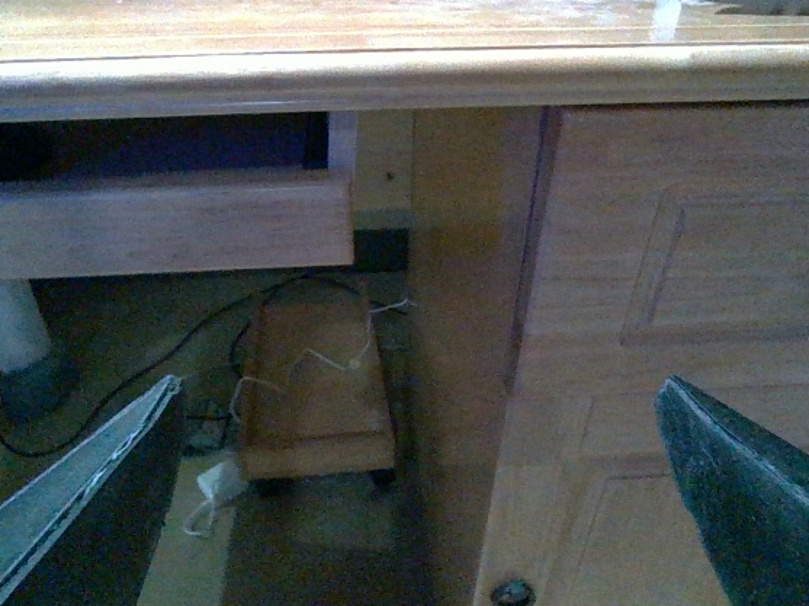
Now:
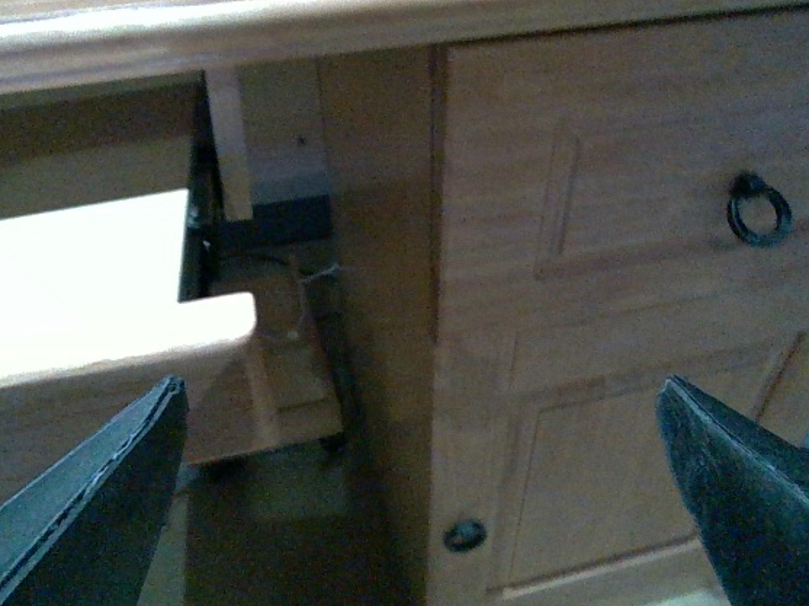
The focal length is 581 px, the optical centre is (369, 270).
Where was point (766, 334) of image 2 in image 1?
out of view
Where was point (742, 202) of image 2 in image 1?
out of view
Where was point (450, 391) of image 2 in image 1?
[518, 444]
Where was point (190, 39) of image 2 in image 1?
[325, 84]
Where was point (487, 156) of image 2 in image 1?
[588, 217]
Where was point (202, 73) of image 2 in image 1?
[327, 113]
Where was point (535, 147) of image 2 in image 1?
[637, 214]
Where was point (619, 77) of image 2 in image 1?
[733, 154]
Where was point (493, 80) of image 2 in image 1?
[603, 145]
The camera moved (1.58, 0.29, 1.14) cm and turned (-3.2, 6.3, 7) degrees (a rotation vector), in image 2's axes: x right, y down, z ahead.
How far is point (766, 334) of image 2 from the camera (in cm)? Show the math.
Same point in image 1: out of view, so can't triangulate
Depth ≈ 47.7 cm
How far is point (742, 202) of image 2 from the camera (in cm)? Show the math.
Same point in image 1: out of view, so can't triangulate
Depth ≈ 37.9 cm
